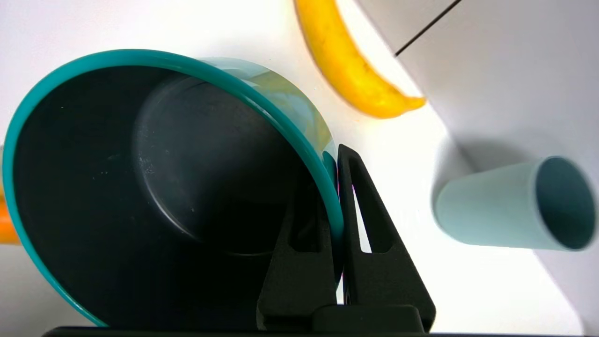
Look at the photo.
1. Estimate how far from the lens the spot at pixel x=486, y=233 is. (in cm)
Estimated at 26.9 cm.
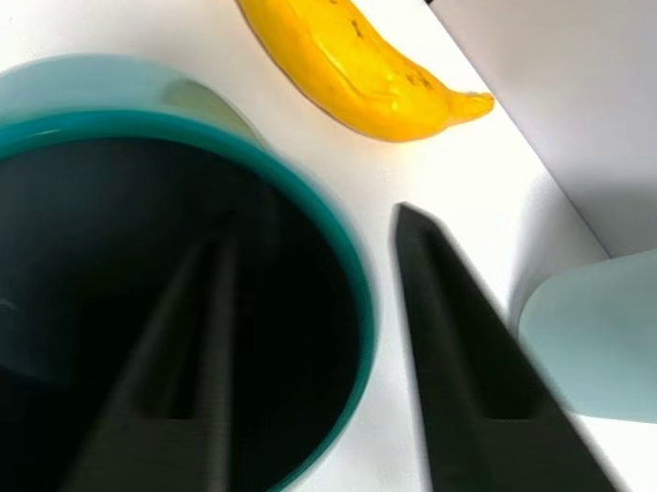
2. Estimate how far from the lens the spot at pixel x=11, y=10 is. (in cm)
Estimated at 24.7 cm.
